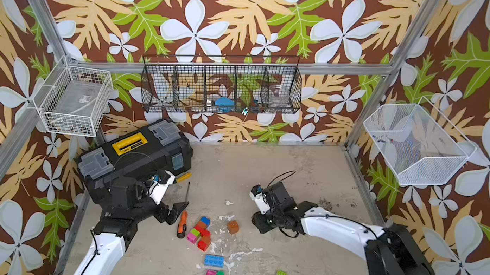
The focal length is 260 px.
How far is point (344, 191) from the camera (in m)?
1.068
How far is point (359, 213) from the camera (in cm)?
100.7
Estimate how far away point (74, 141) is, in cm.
103.9
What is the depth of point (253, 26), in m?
0.850
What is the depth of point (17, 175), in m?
0.716
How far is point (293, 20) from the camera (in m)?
0.833
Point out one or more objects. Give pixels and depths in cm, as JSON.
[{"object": "red long lego brick", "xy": [203, 231], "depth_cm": 92.3}, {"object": "black wire basket", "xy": [238, 84], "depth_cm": 98.7}, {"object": "blue object in basket", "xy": [225, 104], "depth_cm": 96.1}]
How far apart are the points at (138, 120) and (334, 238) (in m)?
0.938
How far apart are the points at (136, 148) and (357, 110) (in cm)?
94.2
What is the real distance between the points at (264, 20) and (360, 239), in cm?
71.5
